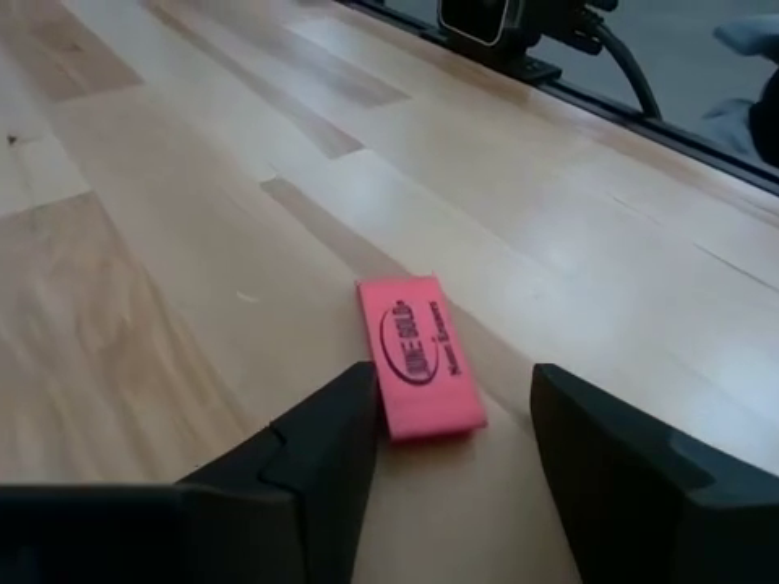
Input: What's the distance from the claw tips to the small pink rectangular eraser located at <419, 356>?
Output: 1.1 centimeters.
